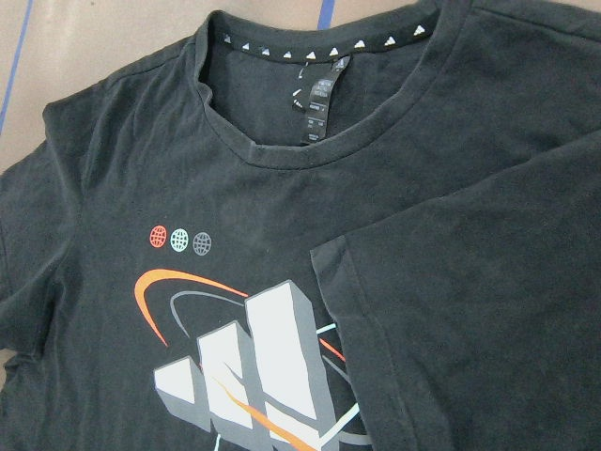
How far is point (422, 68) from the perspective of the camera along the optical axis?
264 mm

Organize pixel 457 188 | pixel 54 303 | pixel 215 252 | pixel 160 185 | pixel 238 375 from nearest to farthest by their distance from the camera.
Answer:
pixel 457 188 → pixel 238 375 → pixel 215 252 → pixel 160 185 → pixel 54 303

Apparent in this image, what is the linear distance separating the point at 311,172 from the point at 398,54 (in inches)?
3.68

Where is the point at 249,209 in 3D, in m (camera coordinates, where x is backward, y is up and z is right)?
(-0.312, 0.011, -0.038)

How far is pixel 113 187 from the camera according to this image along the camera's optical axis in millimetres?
381

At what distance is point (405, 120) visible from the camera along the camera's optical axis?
0.266 m

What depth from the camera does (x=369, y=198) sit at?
0.271m

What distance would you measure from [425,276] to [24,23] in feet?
1.755

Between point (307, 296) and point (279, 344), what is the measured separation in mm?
37

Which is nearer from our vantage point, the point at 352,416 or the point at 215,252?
the point at 352,416

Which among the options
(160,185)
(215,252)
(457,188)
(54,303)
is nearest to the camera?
(457,188)

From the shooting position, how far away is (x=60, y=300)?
390 millimetres

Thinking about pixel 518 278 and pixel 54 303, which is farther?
pixel 54 303

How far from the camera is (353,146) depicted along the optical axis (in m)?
0.277

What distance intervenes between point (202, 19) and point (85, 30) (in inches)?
6.21

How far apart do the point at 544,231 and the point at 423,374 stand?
0.097 meters

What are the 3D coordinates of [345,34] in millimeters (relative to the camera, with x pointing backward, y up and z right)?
(-291, 127, 29)

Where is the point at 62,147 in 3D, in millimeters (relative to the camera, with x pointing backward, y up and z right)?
(-400, 71, -220)

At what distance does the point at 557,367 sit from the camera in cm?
21.0

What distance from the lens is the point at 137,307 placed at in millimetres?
349

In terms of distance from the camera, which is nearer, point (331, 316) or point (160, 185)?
point (331, 316)

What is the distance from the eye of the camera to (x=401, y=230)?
0.845ft

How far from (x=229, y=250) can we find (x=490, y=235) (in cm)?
17.5
